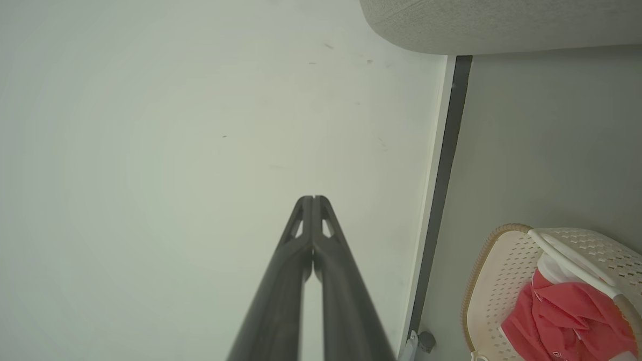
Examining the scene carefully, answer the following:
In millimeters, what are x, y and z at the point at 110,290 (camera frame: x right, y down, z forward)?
(-589, 307, 712)

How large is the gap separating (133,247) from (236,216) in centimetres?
28.4

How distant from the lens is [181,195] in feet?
2.163

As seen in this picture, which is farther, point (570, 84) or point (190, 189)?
point (190, 189)

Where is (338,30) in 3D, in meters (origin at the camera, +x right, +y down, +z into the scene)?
(0.036, -0.310, 0.563)

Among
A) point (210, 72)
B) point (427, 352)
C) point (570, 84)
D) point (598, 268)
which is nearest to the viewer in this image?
point (598, 268)

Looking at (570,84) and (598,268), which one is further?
(570,84)

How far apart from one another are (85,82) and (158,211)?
1.028ft

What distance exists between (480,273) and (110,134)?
0.793 meters

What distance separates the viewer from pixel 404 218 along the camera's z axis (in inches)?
30.12

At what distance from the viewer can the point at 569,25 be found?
0.618 feet

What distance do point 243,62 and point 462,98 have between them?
1.660ft

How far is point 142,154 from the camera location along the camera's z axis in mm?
605

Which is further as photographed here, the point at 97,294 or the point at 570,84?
the point at 97,294

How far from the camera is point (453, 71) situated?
0.601 metres

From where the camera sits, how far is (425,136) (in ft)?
2.194

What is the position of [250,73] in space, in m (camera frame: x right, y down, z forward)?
(-0.151, -0.229, 0.578)

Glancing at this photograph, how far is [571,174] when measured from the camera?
41.2 cm

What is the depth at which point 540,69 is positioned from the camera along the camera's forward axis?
1.505ft

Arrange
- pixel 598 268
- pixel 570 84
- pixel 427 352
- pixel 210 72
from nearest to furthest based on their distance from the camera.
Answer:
pixel 598 268, pixel 570 84, pixel 210 72, pixel 427 352

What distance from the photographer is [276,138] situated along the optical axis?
0.640 m

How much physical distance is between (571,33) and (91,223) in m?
0.903

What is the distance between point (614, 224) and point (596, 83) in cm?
20.7
